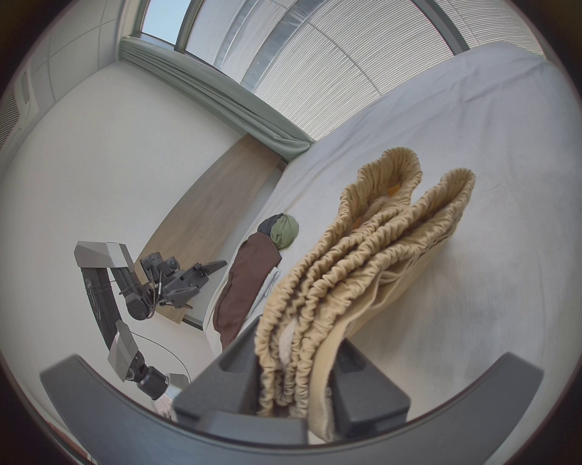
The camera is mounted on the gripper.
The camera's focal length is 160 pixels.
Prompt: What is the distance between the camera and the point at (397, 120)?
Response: 39.1 cm.

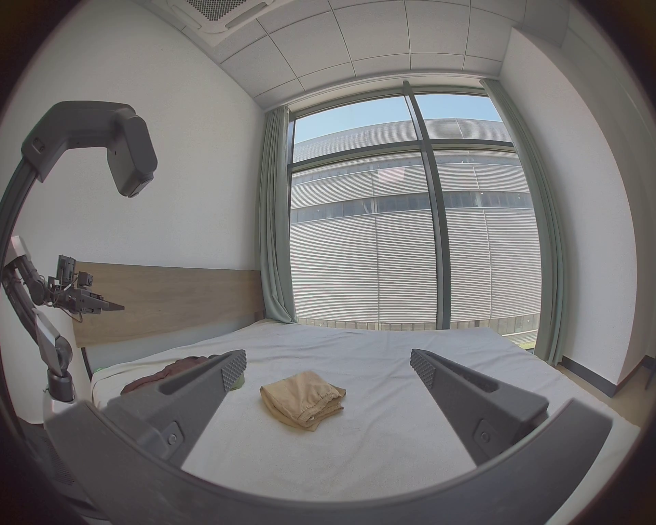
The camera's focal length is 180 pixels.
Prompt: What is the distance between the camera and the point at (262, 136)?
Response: 184.8 cm.

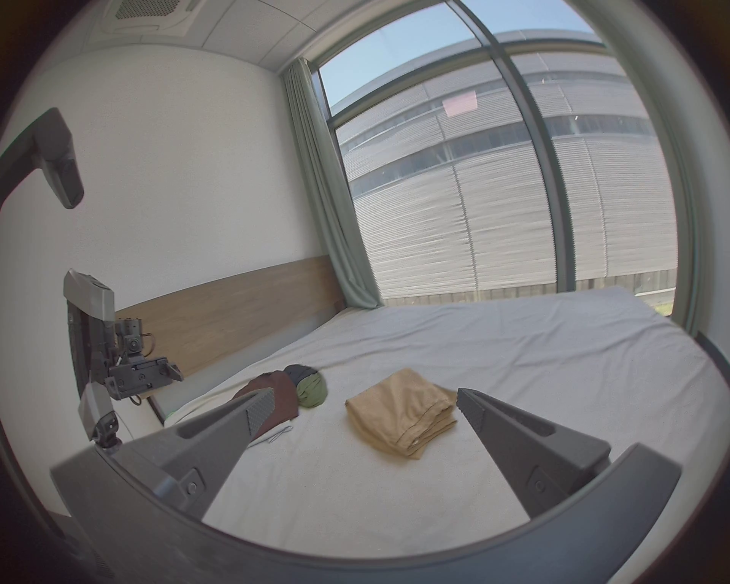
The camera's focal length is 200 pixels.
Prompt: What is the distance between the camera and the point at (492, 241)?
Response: 111.3 cm.

